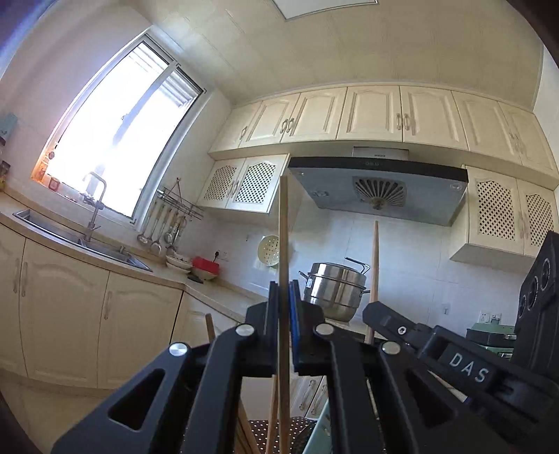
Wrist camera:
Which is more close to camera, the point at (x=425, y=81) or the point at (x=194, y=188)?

The point at (x=425, y=81)

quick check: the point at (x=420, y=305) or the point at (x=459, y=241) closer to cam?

The point at (x=459, y=241)

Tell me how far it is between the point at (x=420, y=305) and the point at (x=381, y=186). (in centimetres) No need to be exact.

69 cm

